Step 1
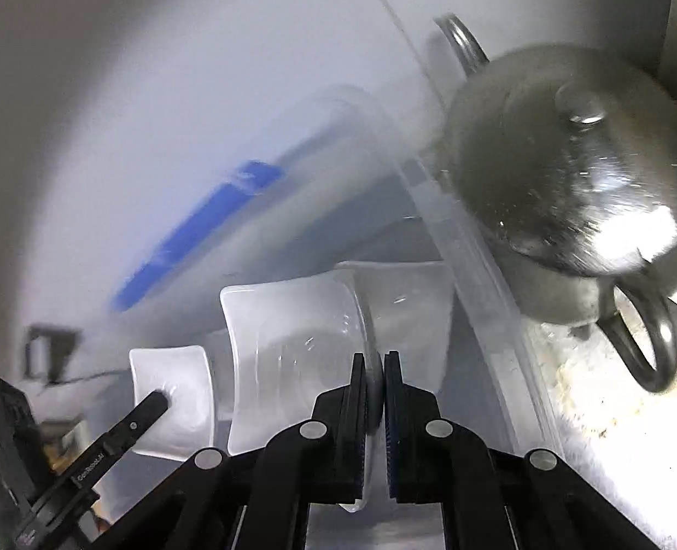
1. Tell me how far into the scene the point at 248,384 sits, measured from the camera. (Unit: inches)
6.4
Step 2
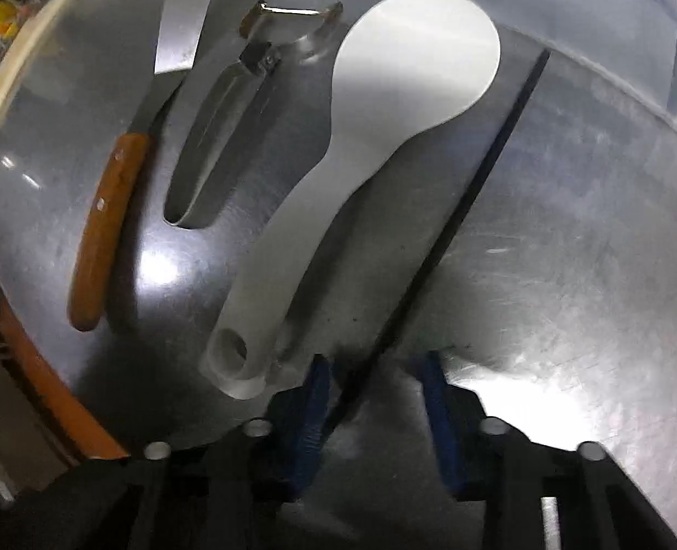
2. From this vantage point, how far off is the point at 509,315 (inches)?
4.9
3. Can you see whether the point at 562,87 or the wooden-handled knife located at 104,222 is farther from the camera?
wooden-handled knife located at 104,222
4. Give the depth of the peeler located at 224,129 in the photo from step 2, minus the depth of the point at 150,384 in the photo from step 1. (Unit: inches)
-1.8
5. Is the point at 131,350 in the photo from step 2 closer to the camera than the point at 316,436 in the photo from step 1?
no
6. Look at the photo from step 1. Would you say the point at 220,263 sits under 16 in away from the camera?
yes
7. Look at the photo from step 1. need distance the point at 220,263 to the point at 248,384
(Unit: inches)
7.2
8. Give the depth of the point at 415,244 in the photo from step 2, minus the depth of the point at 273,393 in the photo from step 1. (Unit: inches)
-0.9
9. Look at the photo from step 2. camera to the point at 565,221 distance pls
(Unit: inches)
4.8
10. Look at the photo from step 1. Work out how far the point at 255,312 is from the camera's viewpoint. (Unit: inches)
6.7
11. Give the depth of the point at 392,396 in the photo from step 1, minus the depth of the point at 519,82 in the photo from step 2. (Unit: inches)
-1.4
